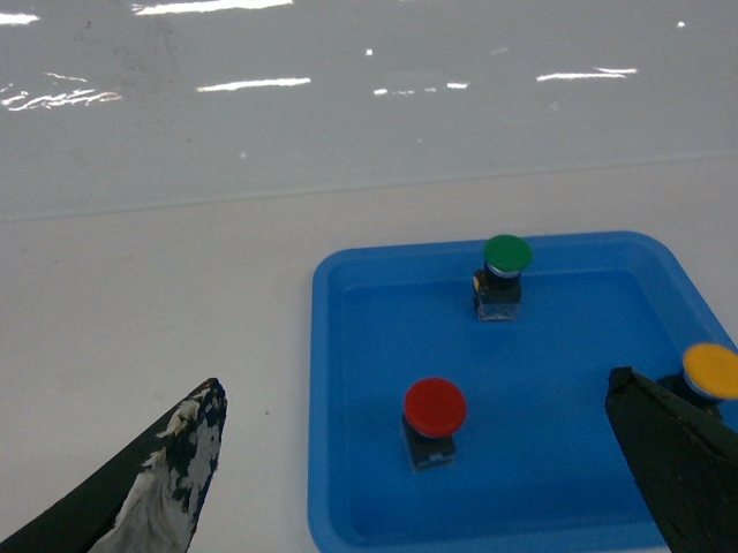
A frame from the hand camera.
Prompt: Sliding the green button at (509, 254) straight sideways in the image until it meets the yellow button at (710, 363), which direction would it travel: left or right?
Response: right

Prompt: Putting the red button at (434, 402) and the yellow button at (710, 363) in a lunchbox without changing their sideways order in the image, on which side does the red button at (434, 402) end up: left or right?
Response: left

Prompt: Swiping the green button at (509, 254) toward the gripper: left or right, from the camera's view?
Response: left

